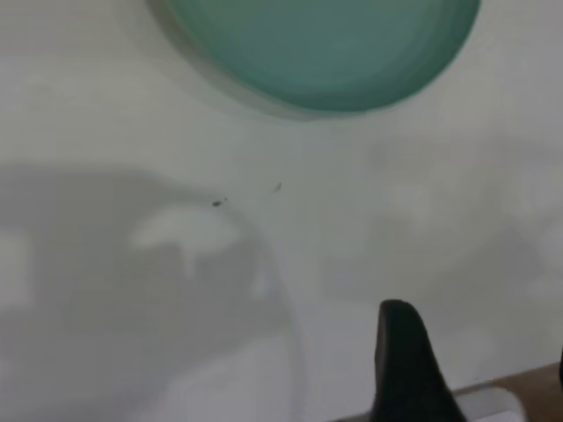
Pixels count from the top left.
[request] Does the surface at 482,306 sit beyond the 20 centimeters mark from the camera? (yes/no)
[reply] yes
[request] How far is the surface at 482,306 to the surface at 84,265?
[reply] about 24.8 centimeters
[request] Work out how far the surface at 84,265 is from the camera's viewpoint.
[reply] about 27.1 centimeters
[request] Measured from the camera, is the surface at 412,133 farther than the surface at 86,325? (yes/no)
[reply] yes
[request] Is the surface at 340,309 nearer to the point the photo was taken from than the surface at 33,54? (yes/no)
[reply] no
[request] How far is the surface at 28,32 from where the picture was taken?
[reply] about 26.1 centimeters
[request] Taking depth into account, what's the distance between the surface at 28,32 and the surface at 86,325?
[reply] about 14.6 centimeters
